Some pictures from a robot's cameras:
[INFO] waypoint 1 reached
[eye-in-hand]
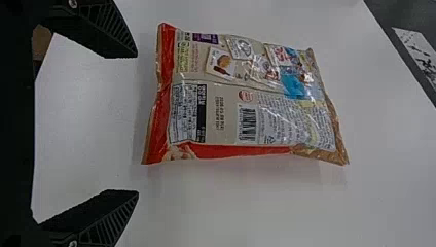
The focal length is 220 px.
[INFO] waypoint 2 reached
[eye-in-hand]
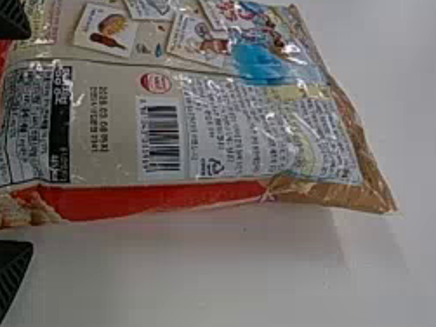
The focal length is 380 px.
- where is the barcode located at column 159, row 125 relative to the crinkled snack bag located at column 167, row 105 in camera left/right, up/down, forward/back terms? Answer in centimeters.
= left: 0.4, then down: 1.0, then back: 0.6
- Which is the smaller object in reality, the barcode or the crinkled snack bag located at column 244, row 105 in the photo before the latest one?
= barcode
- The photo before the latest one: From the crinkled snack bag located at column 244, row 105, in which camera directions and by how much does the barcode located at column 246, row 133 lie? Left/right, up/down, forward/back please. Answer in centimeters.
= right: 0.2, then down: 2.7, then back: 0.6
